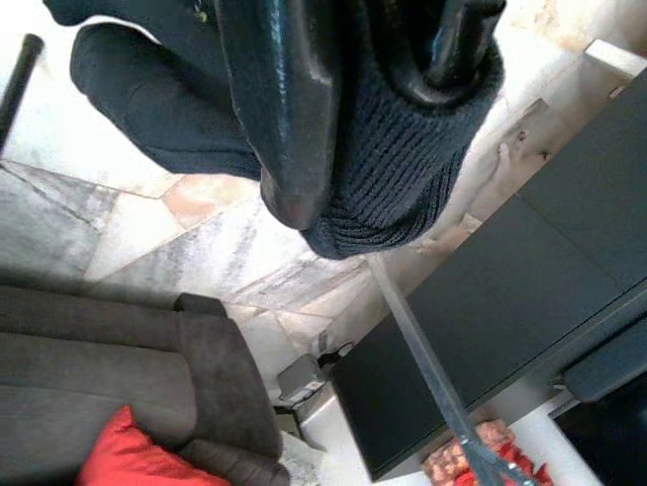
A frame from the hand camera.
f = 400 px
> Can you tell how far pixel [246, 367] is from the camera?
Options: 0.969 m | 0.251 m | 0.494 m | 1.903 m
0.969 m
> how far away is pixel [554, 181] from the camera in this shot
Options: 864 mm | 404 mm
864 mm
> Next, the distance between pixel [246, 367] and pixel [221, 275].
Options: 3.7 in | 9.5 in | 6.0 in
9.5 in
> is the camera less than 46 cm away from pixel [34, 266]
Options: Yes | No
No
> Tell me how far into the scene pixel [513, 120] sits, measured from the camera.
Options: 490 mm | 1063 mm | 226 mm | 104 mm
1063 mm
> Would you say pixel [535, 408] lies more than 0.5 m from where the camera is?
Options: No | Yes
Yes
